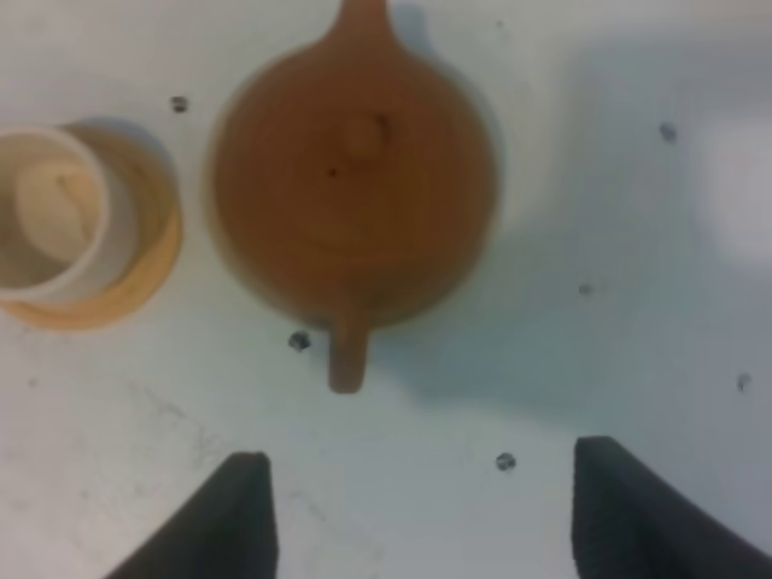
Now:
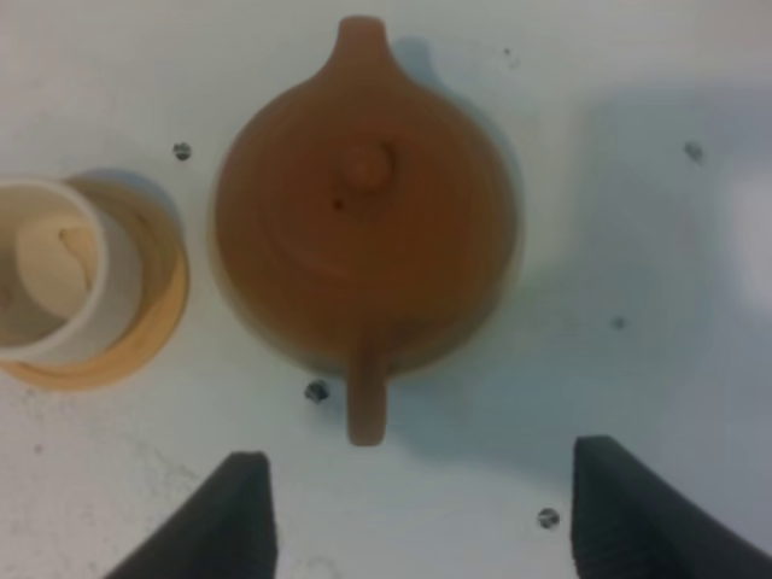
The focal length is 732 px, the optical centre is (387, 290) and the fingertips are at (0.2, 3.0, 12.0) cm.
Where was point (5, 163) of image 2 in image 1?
[5, 106]
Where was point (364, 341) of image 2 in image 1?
[352, 299]
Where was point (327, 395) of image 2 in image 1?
[309, 344]
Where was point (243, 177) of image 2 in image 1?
[245, 141]
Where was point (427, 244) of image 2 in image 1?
[417, 212]
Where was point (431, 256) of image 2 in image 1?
[420, 223]
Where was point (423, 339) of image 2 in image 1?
[408, 298]
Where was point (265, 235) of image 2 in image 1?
[265, 198]
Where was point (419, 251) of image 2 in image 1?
[409, 219]
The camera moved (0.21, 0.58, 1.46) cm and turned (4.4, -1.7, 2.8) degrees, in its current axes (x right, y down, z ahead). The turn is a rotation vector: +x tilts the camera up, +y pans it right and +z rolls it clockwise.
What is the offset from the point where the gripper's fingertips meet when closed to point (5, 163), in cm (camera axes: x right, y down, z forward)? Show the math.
Same point in image 1: (5, 106)
Lens distortion: small
Without the rotation = (5, 106) rotated by (-4.4, 1.7, -2.8) degrees = (31, 185)
Disparity in x = 31 - 5 = 26 px
Pixels from centre = 31 - 387 = -356 px
Depth = (focal length * move right - pixels from centre * move ahead) / disparity = (732 * 0.21 - (-356) * 1.46) / 26 = (153.72 - (-519.76)) / 26 = 673.48 / 26 = 25.9 cm
Right of the camera = (x - centre x) * depth / focal length = (5 - 387) * 25.9 / 732 = -13.5 cm
Down from the camera = (y - centre y) * depth / focal length = (163 - 290) * 25.9 / 732 = -4.5 cm
Offset = (right, down, depth) - fingertips = (-13.5, -4.5, 25.9) - (0.2, 3.0, 12.0) = (-13.7, -7.5, 13.9) cm
If I closed now, would that point be between the fingertips? no
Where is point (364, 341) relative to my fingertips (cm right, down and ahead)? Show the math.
Same point in image 1: (352, 299)
Lens distortion: small
Without the rotation = (352, 299) rotated by (-4.4, 1.7, -2.8) degrees = (376, 357)
Disparity in y = 357 - 341 = 16 px
Pixels from centre = 357 - 290 = 67 px
Depth = (focal length * move down - pixels from centre * move ahead) / disparity = (732 * 0.58 - 67 * 1.46) / 16 = (424.56 - 97.82) / 16 = 326.74 / 16 = 20.4 cm
Right of the camera = (x - centre x) * depth / focal length = (364 - 387) * 20.4 / 732 = -0.6 cm
Down from the camera = (y - centre y) * depth / focal length = (341 - 290) * 20.4 / 732 = 1.4 cm
Offset = (right, down, depth) - fingertips = (-0.6, 1.4, 20.4) - (0.2, 3.0, 12.0) = (-0.8, -1.6, 8.4) cm
If I closed now, would that point be between the fingertips? no
